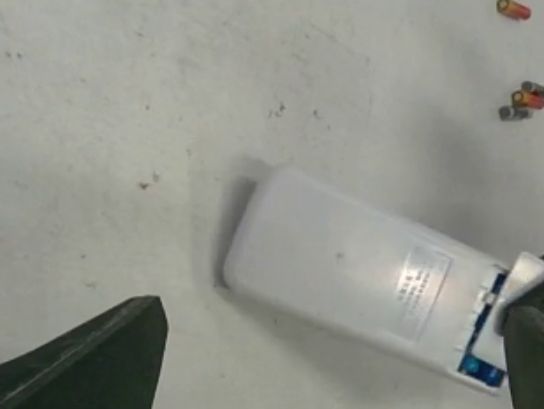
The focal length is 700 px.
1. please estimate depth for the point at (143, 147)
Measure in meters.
0.255 meters
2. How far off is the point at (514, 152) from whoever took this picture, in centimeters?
50.0 centimeters
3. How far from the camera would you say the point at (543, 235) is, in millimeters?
529 millimeters
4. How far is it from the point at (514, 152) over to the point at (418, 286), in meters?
0.272 meters
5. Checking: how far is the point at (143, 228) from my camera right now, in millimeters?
251 millimeters
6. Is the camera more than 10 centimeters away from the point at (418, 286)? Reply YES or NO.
YES
